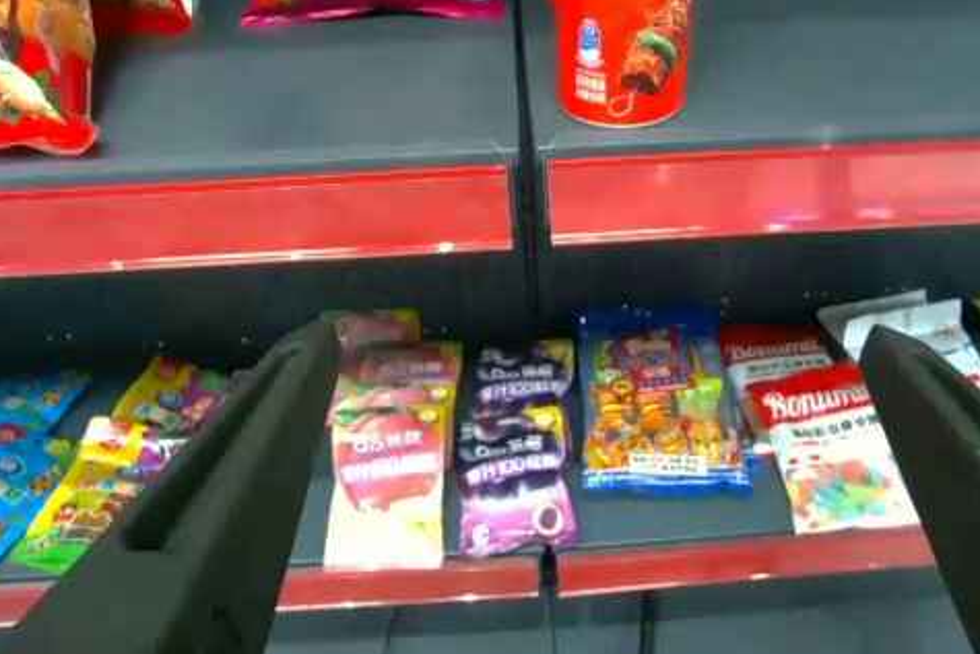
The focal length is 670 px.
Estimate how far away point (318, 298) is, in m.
0.748
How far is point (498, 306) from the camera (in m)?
0.775
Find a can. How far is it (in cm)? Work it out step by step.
Location: (622, 31)
Opposite edges: (558, 60), (688, 60)
Apparent size = 688 - 558 = 130 px
Physical size: about 6.1 cm
Distance from the camera = focal length * physical size / apparent size = 670 * 6.1 / 130 = 31.4 cm
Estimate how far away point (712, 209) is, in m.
0.316
